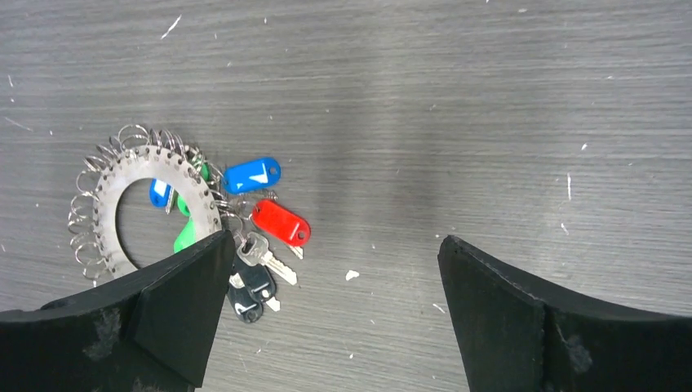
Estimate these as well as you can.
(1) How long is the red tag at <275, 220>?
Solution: Approximately 4.8 cm
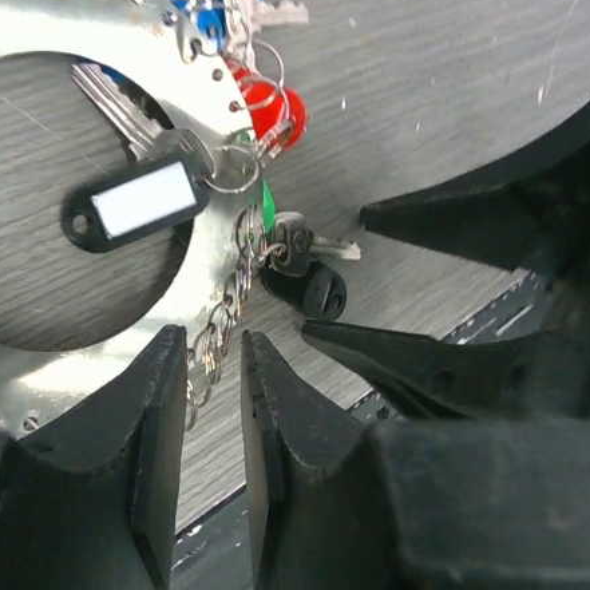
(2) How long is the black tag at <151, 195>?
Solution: Approximately 4.8 cm
